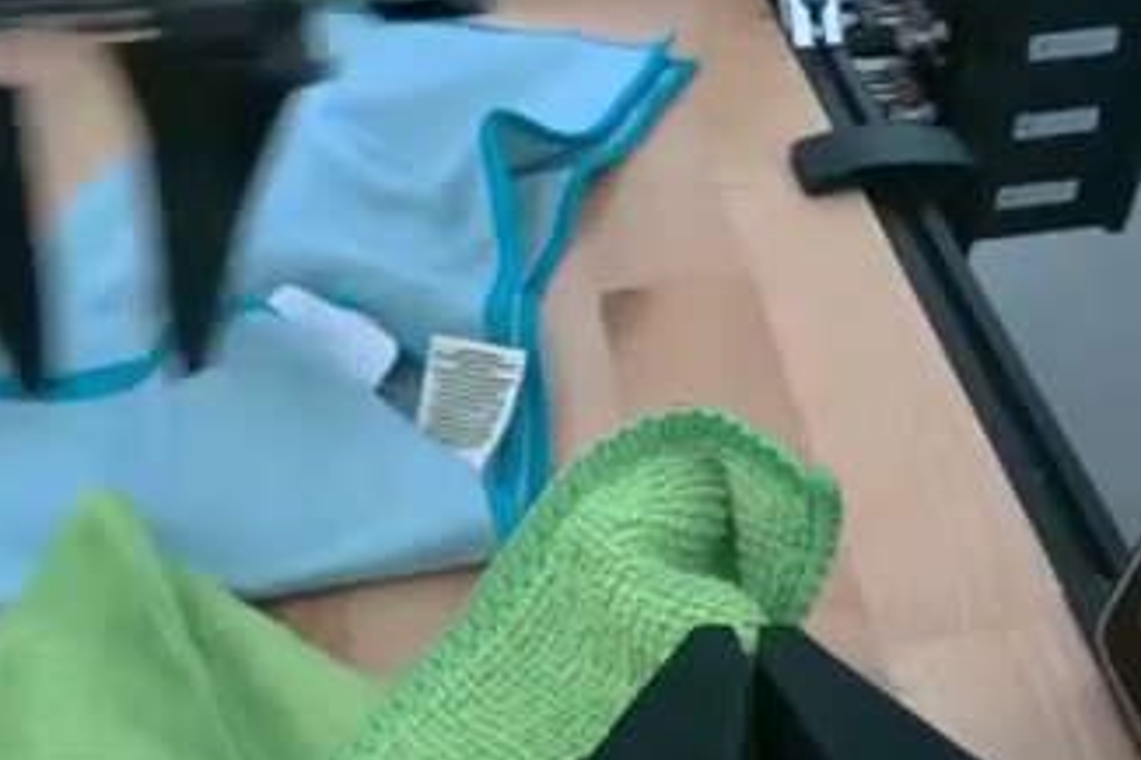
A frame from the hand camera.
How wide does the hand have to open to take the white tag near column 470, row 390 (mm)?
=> 23
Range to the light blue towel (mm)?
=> 388
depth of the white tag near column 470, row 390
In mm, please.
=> 286
